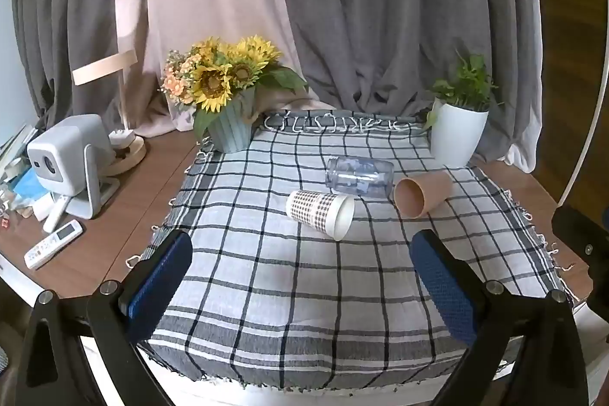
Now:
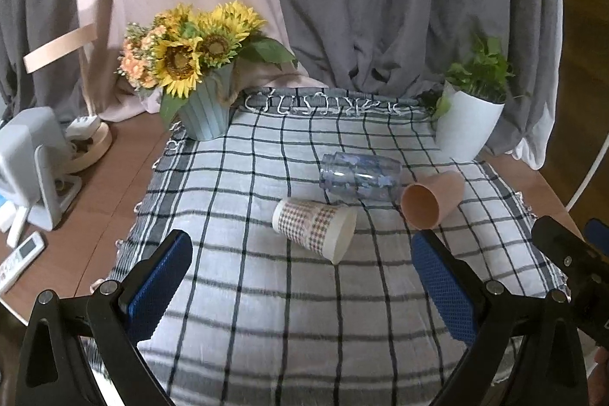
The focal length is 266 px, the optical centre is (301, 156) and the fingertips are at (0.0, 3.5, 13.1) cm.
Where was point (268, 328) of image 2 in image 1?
[279, 289]
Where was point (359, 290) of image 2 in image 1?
[356, 262]
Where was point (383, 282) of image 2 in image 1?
[377, 257]
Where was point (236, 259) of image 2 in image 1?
[255, 238]
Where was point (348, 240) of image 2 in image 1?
[347, 223]
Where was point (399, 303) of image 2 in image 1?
[391, 274]
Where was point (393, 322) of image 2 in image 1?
[386, 288]
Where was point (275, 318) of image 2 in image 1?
[285, 281]
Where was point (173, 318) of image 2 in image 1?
[198, 282]
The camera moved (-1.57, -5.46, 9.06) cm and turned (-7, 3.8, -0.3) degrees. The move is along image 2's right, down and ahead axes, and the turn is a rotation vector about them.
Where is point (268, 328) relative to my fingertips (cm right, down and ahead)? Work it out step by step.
In image 1: (279, 289)
Lens distortion: too large to triangulate
Depth by eye ≈ 24.9 cm
Right of the camera ≈ -3.6 cm
Down from the camera ≈ 19.1 cm
From the fingertips = (right, down, depth) − fingertips = (-3.6, 19.1, 24.9) − (0.0, 3.5, 13.1) = (-3.6, 15.6, 11.8) cm
Between the fingers? no
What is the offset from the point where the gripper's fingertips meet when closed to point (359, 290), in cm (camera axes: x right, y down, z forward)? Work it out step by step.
In image 1: (356, 262)
Lens distortion: too large to triangulate
Depth by eye ≈ 29.1 cm
Right of the camera ≈ 7.0 cm
Down from the camera ≈ 16.4 cm
From the fingertips = (right, down, depth) − fingertips = (7.0, 16.4, 29.1) − (0.0, 3.5, 13.1) = (7.0, 12.9, 16.0) cm
Between the fingers? no
